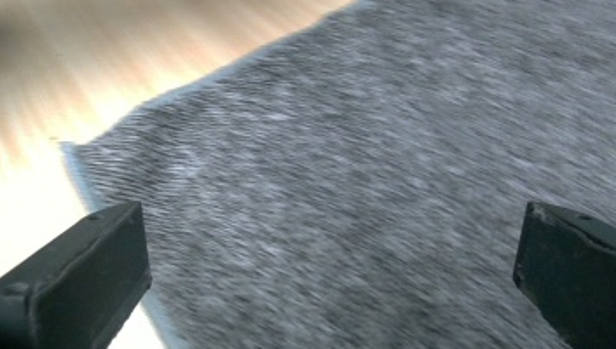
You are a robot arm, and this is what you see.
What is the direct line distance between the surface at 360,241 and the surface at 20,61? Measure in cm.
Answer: 18.5
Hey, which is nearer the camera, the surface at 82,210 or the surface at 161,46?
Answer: surface at 82,210
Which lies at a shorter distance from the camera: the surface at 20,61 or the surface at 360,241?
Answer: surface at 360,241
